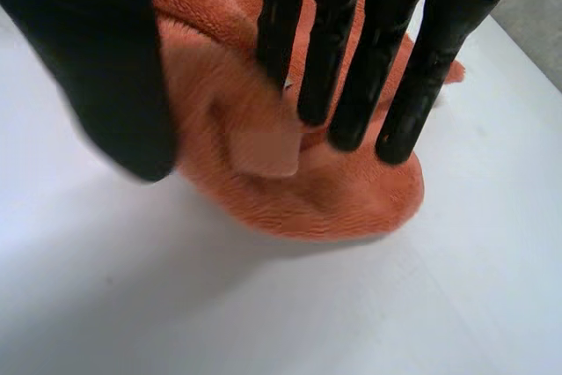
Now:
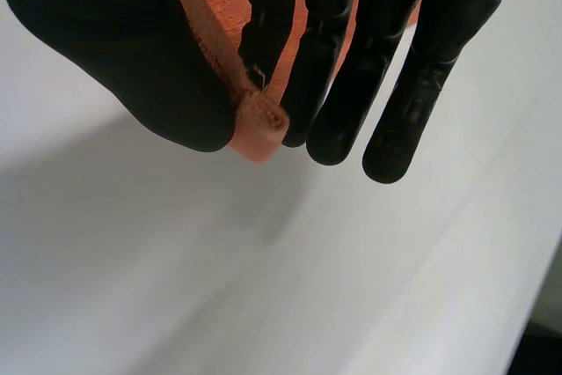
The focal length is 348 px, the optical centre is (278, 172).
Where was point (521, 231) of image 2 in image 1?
out of view
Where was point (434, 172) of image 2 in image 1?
out of view
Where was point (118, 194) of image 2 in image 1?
out of view
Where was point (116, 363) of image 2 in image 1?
out of view
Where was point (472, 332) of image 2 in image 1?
out of view
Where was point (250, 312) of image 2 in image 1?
out of view
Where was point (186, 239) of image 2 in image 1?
out of view
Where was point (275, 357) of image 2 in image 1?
out of view
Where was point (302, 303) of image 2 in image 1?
out of view
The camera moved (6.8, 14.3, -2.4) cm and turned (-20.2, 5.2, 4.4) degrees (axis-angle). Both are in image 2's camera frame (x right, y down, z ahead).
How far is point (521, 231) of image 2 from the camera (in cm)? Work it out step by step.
In image 1: out of view, so can't triangulate
Depth by eye ≈ 33.6 cm
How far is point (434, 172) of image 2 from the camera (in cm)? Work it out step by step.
In image 1: out of view, so can't triangulate
Depth by eye ≈ 28.9 cm
